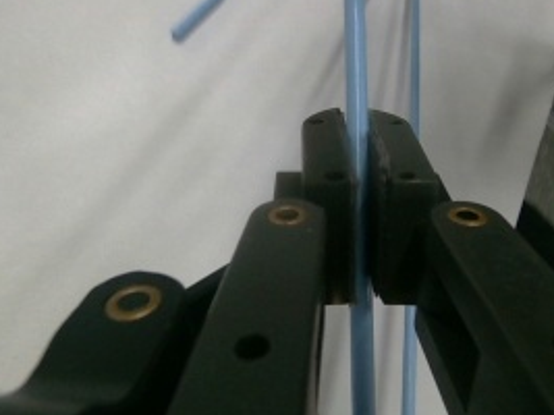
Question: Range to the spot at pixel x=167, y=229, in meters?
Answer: About 0.163 m.

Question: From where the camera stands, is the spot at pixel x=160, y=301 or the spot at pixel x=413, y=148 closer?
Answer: The spot at pixel x=160, y=301.

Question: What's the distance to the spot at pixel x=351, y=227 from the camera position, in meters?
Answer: About 0.090 m.

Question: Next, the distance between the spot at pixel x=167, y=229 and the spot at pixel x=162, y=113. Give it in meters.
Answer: About 0.046 m.

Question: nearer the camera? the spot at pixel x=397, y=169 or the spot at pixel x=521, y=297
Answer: The spot at pixel x=521, y=297.

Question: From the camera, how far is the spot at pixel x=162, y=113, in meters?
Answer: About 0.176 m.

